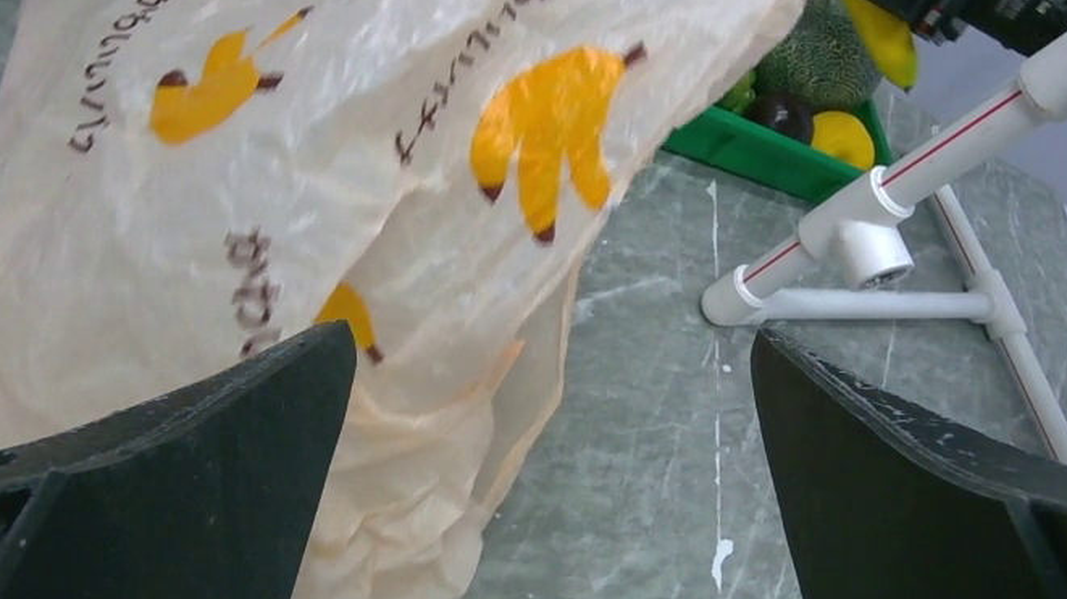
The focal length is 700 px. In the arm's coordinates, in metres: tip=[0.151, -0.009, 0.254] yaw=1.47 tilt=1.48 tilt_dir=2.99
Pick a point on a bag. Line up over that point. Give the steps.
Bag: at (302, 139)
Spot straight below the gripper: (315, 539)
Offset right in the picture ≈ -0.059 m
Offset up in the picture ≈ 0.053 m
Picture right, in the arm's axes = (cos(yaw), sin(yaw)) = (cos(1.47), sin(1.47)) = (0.101, 0.995)
Picture up, in the arm's axes = (-sin(yaw), cos(yaw)) = (-0.995, 0.101)
Move = offset right × picture right + offset up × picture up = -0.059 × (0.101, 0.995) + 0.053 × (-0.995, 0.101) = (-0.059, -0.053) m
Goal = tip + move = (0.151, -0.009) + (-0.059, -0.053) = (0.092, -0.062) m
Distance to move = √((-0.059)² + (-0.053)²) = 0.079 m
Lined up before moving (within 0.02 m)? 0.079 ≥ 0.02, so no
